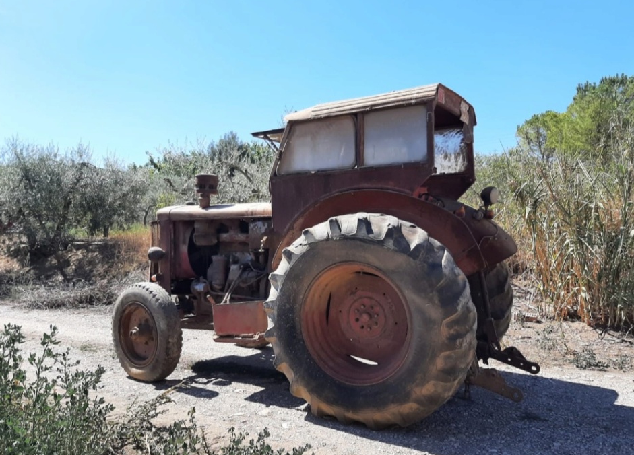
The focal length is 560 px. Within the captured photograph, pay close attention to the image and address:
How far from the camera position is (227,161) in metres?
15.8

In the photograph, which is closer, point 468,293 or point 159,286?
point 468,293

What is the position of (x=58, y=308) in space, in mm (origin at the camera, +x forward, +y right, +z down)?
(10234, -4725, 1487)

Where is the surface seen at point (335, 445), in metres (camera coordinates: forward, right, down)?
(3.60, 0.12, 1.41)

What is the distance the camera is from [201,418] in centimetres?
419

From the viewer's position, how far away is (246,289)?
5.63 meters

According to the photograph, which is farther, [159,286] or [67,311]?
[67,311]

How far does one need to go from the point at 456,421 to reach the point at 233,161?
12.8 m

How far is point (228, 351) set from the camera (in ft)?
21.8

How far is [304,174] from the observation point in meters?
4.80

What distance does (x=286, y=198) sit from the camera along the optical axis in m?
4.89

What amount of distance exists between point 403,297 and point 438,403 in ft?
2.34

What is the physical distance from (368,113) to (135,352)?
3262 millimetres

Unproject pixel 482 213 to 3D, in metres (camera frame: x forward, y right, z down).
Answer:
(4.61, 1.36, -0.12)

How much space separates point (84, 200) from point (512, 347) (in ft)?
41.0

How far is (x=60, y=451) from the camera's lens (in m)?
2.74

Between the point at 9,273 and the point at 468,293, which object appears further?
the point at 9,273

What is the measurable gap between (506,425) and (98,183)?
12.8 metres

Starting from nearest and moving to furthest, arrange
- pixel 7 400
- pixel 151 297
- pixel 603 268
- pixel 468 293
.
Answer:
pixel 7 400 → pixel 468 293 → pixel 151 297 → pixel 603 268

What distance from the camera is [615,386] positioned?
16.4ft

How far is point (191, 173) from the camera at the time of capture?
59.1 feet

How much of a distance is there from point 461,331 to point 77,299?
8.92 metres

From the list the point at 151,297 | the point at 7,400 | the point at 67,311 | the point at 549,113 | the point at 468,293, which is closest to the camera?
the point at 7,400
